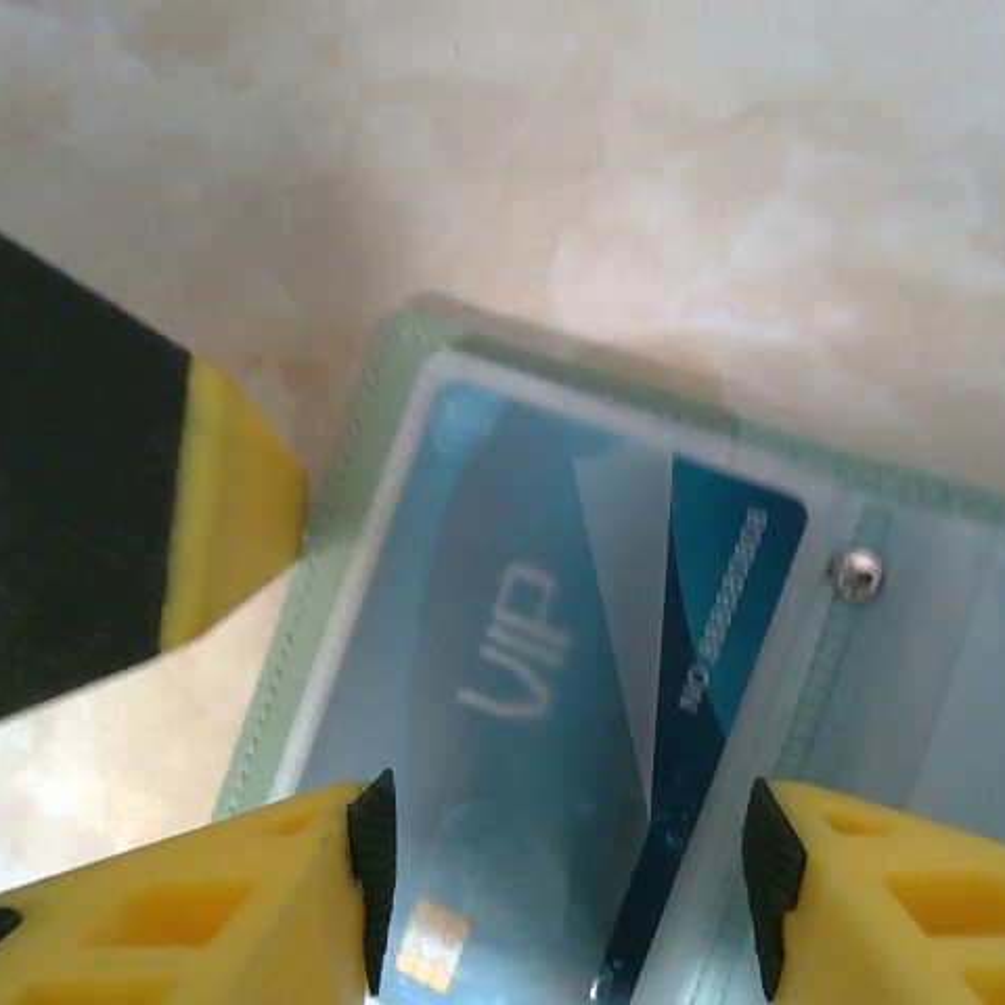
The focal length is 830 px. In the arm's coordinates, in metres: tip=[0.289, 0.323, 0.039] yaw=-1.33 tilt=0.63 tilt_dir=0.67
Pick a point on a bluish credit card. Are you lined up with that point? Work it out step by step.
Bluish credit card: pixel (524, 671)
Where the gripper would land if it went straight down: (624, 774)
Gap right in the picture ≈ -0.015 m
Gap up in the picture ≈ 0.015 m
Picture right, in the arm's axes = (cos(yaw), sin(yaw)) = (cos(-1.33), sin(-1.33)) = (0.238, -0.971)
Picture up, in the arm's axes = (-sin(yaw), cos(yaw)) = (0.971, 0.238)
Move = gap right · picture right + gap up · picture up = -0.015 · (0.238, -0.971) + 0.015 · (0.971, 0.238) = (0.011, 0.018) m
Target = tip + move = (0.289, 0.323) + (0.011, 0.018) = (0.300, 0.341) m
Length of the move = √(0.011² + 0.018²) = 0.021 m
Lined up (within 0.02 m)? 0.021 ≥ 0.02, so no
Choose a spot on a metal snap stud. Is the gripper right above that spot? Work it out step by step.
Metal snap stud: pixel (855, 572)
Where the gripper would land if it went straight down: (624, 774)
Gap right in the picture ≈ 0.034 m
Gap up in the picture ≈ 0.029 m
Picture right, in the arm's axes = (cos(yaw), sin(yaw)) = (cos(-1.33), sin(-1.33)) = (0.238, -0.971)
Picture up, in the arm's axes = (-sin(yaw), cos(yaw)) = (0.971, 0.238)
Move = gap right · picture right + gap up · picture up = 0.034 · (0.238, -0.971) + 0.029 · (0.971, 0.238) = (0.036, -0.026) m
Target = tip + move = (0.289, 0.323) + (0.036, -0.026) = (0.325, 0.297) m
Length of the move = √(0.036² + (-0.026)²) = 0.044 m
Lined up (within 0.02 m)? 0.044 ≥ 0.02, so no
